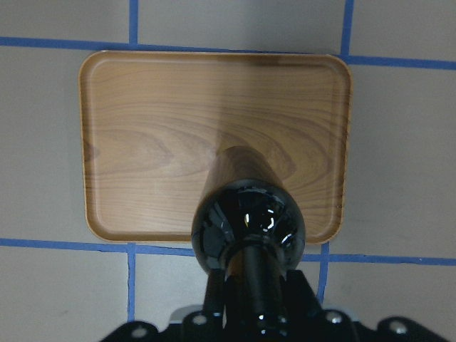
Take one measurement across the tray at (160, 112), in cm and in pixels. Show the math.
Actual size ≈ 31.3 cm
Edge pixels: (82, 145), (346, 148)
Apparent size = sqrt((346 - 82)^2 + (148 - 145)^2) = 264 px
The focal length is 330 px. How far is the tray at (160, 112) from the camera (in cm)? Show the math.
Depth = focal length * actual size / apparent size = 330 * 31.3 / 264 = 39.1 cm
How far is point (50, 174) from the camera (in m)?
0.397
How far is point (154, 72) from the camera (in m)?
0.378
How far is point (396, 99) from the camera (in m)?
0.390
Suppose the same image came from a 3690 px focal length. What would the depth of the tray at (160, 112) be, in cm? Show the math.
Depth = focal length * actual size / apparent size = 3690 * 31.3 / 264 = 437.5 cm
